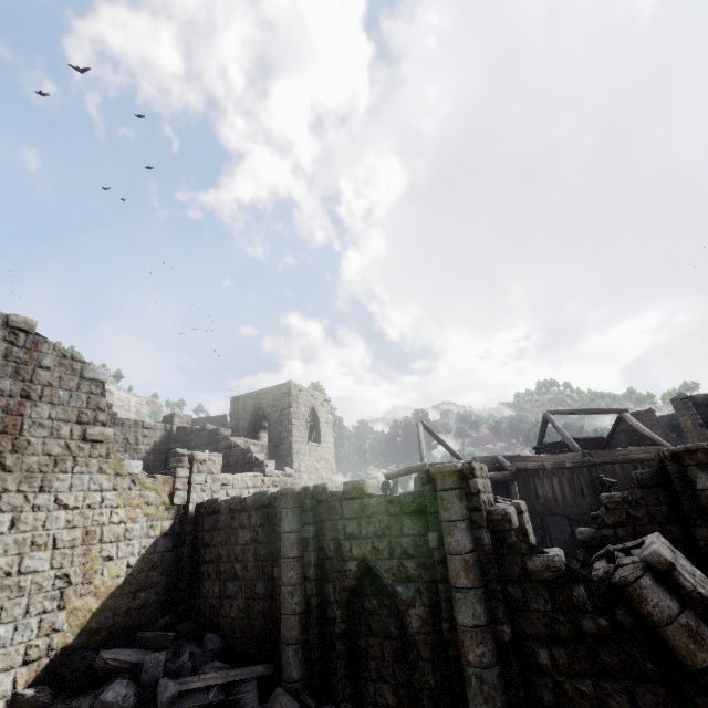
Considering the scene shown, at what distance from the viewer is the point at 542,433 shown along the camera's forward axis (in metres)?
27.0

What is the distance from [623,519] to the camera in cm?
1032

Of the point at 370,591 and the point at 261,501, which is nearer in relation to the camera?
the point at 370,591

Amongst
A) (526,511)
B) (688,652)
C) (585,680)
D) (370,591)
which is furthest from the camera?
(526,511)

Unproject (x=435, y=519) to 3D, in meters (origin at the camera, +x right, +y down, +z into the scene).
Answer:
(1.85, 3.76, 8.05)

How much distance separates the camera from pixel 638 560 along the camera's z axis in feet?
20.2

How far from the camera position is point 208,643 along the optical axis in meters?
9.98

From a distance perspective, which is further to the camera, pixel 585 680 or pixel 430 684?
pixel 430 684

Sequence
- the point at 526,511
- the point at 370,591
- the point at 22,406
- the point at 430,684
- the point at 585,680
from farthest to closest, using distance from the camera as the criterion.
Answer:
1. the point at 526,511
2. the point at 22,406
3. the point at 370,591
4. the point at 430,684
5. the point at 585,680

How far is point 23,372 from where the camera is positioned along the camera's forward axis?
9812 mm

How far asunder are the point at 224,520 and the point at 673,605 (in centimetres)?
1126

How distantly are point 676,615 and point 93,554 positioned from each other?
1323cm

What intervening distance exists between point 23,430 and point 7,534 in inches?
99.4

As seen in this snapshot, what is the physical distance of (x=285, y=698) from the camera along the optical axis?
26.5 ft

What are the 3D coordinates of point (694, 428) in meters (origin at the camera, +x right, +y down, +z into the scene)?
(25.77, 5.66, 26.81)

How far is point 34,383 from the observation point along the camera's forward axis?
32.7ft

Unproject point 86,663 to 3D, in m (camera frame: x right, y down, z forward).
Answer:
(-6.68, 7.73, 8.85)

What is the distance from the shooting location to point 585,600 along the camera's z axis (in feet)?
21.4

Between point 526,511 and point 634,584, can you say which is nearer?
point 634,584

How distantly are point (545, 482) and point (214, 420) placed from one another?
27099 mm

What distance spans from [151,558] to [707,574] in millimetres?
15679

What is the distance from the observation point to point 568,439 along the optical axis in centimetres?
2228

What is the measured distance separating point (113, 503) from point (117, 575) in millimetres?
2011
